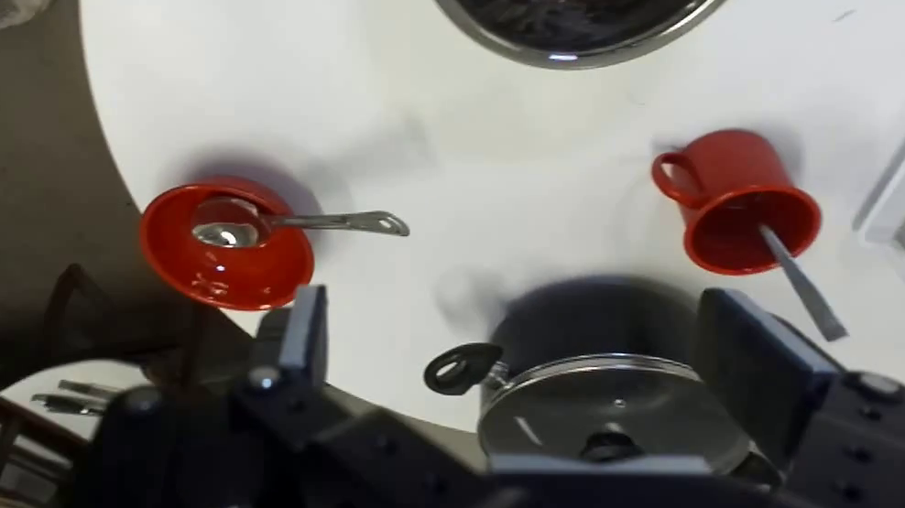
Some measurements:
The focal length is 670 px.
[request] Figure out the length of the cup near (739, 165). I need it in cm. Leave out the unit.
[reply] 11.6
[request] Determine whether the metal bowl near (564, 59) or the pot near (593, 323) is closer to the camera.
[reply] metal bowl
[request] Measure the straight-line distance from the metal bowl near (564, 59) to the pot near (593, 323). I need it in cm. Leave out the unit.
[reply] 25.2
